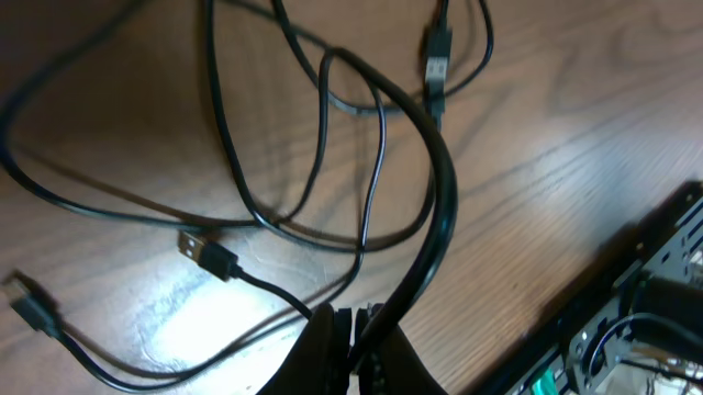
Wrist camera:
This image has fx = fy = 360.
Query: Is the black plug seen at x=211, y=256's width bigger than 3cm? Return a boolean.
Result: False
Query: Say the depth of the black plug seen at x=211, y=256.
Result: 177mm
